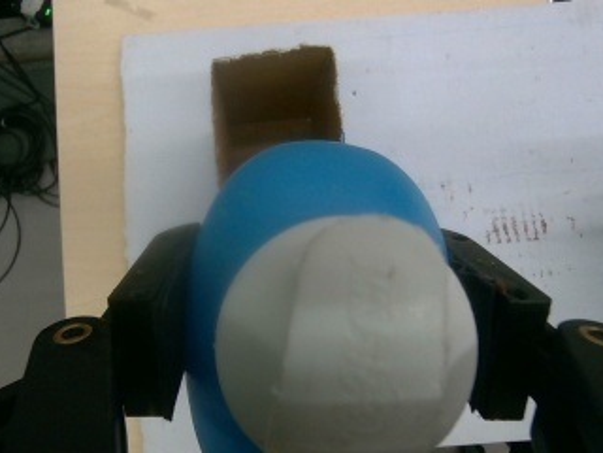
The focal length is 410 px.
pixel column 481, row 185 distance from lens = 49.2 cm
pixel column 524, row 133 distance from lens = 49.9 cm
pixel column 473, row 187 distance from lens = 49.1 cm
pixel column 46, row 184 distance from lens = 109.4 cm
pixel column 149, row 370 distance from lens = 7.1 cm
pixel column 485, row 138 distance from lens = 49.6 cm
